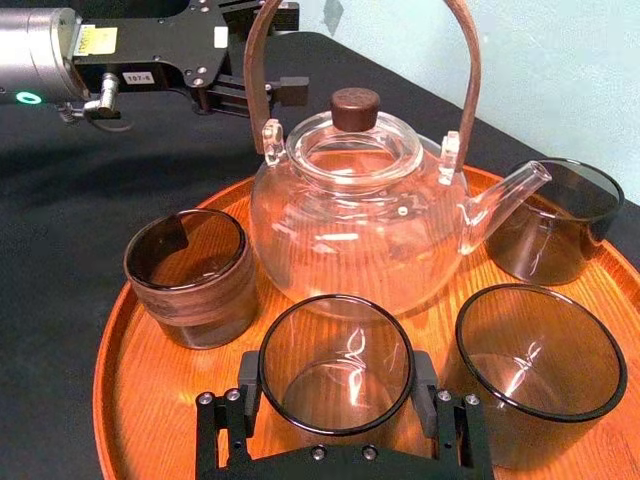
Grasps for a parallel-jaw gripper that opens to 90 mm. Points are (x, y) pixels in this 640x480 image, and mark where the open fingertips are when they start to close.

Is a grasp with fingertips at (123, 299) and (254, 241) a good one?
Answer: Yes

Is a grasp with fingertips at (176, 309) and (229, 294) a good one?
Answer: No

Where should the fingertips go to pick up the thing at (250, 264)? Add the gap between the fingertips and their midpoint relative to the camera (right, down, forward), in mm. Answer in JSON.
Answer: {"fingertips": [[124, 309], [267, 254]], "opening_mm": 90, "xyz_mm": [-75, 21, 242]}

